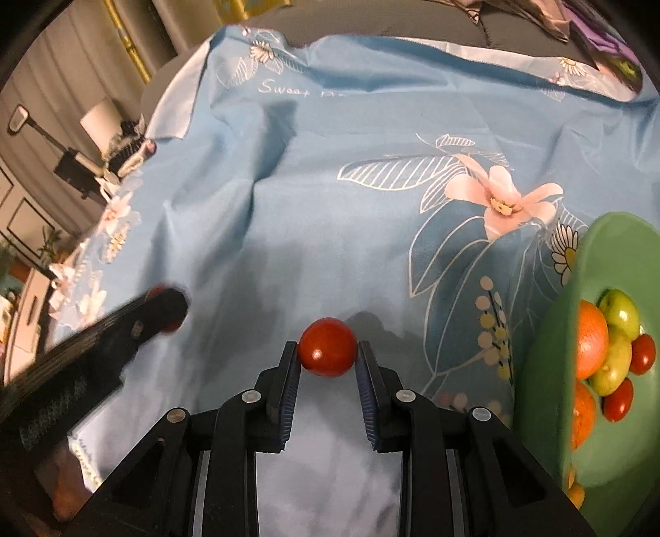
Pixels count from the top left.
To bring the blue cloth at (418, 194) over to the tomato at (328, 345), does the robot need to move it down or up in the image?

down

Which way does the blue cloth at (418, 194) need to move relative to the camera to reach the tomato at (328, 345), farther or closer?

closer

Is the tomato at (328, 345) less than 1.1 centimetres wide?

no

